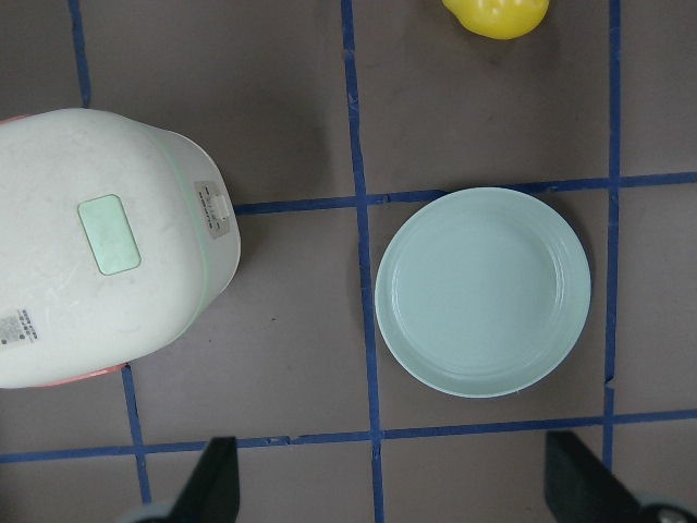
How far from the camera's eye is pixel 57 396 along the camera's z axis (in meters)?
0.52

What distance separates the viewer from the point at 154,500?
21.30 inches

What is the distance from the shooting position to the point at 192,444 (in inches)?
20.82

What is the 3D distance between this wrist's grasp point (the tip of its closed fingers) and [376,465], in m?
0.41

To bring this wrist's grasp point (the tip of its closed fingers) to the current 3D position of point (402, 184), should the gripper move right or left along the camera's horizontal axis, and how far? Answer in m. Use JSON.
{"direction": "right", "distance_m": 0.034}

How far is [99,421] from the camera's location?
0.52 meters

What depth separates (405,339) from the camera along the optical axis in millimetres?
492

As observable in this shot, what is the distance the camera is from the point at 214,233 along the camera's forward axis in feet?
1.22

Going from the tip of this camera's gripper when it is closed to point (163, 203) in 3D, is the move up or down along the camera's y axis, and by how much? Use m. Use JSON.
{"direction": "up", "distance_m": 0.094}

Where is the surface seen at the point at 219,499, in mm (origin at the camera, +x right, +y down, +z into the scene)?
(-34, 61, 126)

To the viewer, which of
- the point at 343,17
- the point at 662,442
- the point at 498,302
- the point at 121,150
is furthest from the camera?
the point at 662,442

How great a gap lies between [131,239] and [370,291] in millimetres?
252

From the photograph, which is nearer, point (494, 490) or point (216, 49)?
point (216, 49)

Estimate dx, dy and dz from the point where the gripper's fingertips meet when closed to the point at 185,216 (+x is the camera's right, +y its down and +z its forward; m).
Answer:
(-0.119, -0.087, 0.161)

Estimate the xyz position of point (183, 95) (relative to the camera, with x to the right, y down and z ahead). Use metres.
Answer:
(-0.159, -0.151, 0.465)

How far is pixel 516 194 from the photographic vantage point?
18.15 inches

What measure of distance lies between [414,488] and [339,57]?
1.455ft

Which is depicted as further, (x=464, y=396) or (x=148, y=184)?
(x=464, y=396)

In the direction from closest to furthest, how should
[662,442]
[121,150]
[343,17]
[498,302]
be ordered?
[121,150], [343,17], [498,302], [662,442]

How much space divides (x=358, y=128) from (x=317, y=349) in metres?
0.22

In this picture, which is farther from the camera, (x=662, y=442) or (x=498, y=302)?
(x=662, y=442)

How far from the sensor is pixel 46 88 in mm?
465

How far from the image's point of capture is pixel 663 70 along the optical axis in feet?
1.51

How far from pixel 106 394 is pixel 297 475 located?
0.709 ft

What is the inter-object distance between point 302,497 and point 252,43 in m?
0.46

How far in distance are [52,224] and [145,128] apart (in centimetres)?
8.6

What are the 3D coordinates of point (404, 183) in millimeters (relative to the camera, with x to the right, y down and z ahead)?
(47, -71, 480)
